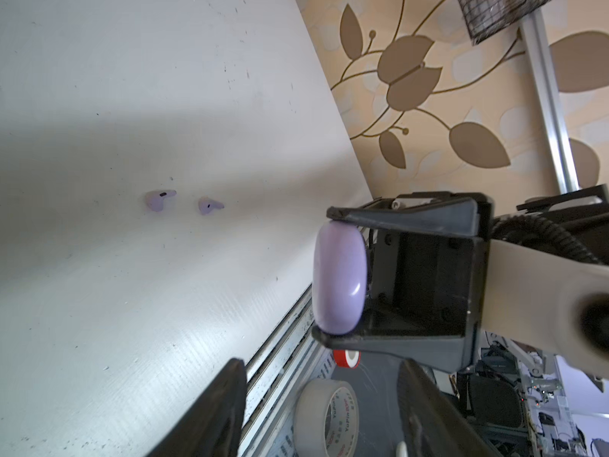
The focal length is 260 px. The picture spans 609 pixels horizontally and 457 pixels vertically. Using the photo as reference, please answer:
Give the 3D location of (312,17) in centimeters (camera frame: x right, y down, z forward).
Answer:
(2.3, -51.1, 65.9)

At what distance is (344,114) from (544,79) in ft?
1.421

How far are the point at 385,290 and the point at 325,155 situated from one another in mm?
417

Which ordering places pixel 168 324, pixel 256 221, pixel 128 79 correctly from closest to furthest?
1. pixel 168 324
2. pixel 128 79
3. pixel 256 221

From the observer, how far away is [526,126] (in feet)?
1.691

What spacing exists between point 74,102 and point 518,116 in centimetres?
73.3

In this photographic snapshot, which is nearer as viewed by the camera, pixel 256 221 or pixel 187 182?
pixel 187 182

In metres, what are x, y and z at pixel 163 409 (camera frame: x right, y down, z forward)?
(-0.127, 0.155, 0.243)

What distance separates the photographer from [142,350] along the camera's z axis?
24.1 cm

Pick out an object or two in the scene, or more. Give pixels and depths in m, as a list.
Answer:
- white table (77, 315): 0.215 m

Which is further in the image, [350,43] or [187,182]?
[350,43]

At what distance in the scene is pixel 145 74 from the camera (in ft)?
0.981

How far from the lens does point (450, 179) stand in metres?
0.630

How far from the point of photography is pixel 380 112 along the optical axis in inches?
25.97

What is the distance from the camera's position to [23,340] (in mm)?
193

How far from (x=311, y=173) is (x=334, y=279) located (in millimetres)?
411

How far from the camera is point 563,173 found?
494mm

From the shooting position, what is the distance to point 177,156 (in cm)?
30.4
